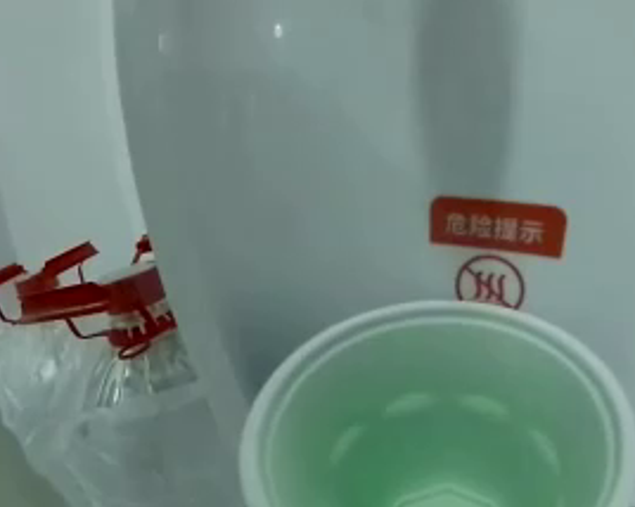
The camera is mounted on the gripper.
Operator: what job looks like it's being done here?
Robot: maybe handling or filling a cup
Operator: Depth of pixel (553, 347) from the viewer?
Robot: 6.2 cm
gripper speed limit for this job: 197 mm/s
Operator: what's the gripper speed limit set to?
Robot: 197 mm/s
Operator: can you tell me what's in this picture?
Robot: a pale green cup in front of a glossy white surface with a red chinese warning label, with a clear plastic bottle with red plastic parts around its neck off to the left.
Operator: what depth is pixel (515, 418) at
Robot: 6.9 cm
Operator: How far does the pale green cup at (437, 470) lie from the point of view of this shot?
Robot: 8.2 cm
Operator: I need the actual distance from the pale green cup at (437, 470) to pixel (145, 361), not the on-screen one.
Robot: 29.2 cm
